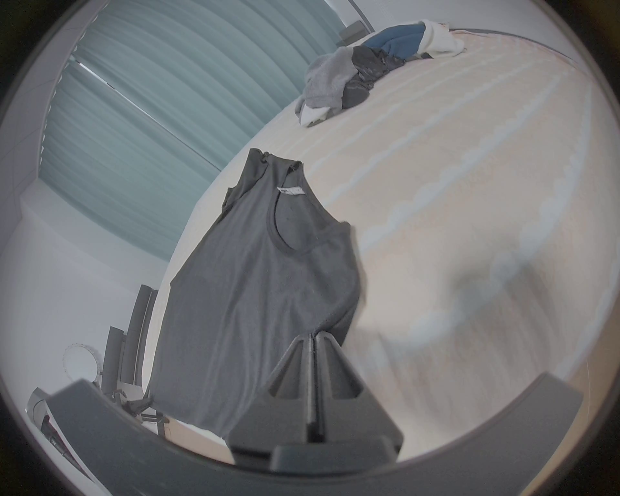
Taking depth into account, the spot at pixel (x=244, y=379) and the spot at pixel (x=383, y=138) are 0.297 meters apart.
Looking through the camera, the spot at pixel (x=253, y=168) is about 0.344 meters away.
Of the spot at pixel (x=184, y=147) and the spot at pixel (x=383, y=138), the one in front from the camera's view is the spot at pixel (x=383, y=138).
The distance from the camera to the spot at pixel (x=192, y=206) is 1.571 meters.
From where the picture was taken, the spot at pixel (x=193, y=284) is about 0.317 meters away.
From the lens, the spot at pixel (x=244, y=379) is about 0.122 meters away.
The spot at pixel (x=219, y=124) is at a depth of 1.095 meters.
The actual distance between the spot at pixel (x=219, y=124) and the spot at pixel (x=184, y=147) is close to 0.399 meters.
